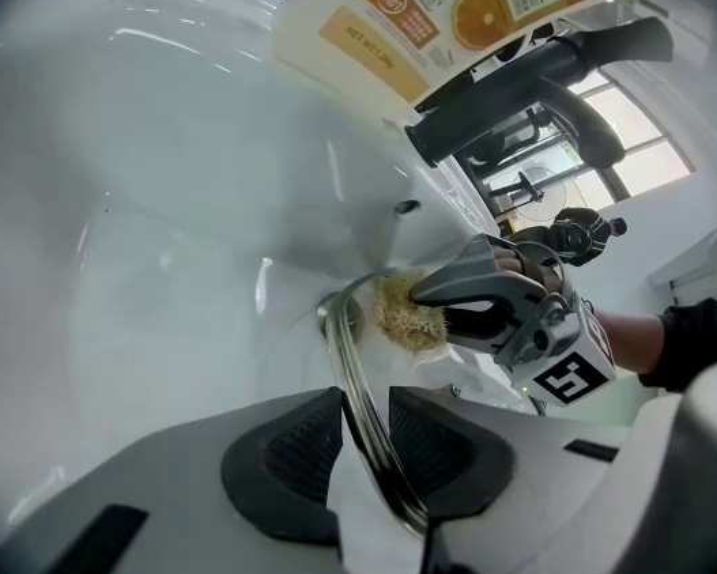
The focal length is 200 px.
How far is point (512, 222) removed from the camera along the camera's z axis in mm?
2691

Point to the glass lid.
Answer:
[340, 336]

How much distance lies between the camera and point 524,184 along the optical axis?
3.196 feet

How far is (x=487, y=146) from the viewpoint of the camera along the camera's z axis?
41.11 inches

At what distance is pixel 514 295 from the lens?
132 mm

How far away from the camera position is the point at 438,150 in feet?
0.483

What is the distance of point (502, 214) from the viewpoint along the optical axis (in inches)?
102.74

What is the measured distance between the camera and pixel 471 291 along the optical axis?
147 mm
